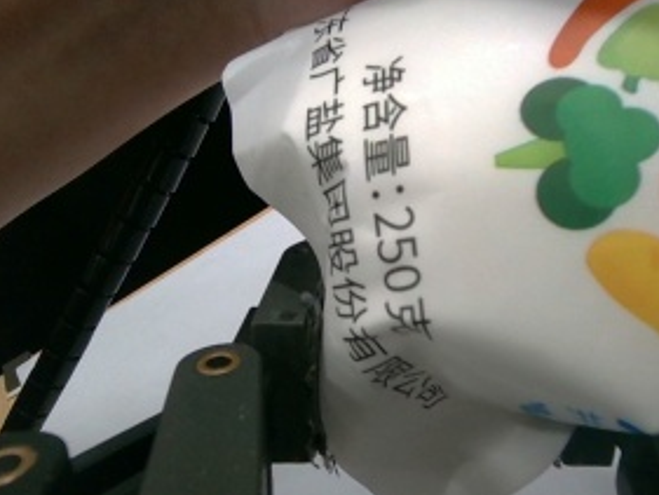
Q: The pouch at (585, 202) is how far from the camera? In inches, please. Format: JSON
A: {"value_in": 2.2}
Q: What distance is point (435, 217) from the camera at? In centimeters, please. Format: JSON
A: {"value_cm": 6.3}
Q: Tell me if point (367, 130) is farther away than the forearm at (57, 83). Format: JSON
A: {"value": false}
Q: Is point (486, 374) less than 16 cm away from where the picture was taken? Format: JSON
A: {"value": true}
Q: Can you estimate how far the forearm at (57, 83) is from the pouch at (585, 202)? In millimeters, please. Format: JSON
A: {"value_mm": 112}
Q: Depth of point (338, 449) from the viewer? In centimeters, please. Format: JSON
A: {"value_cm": 8.4}
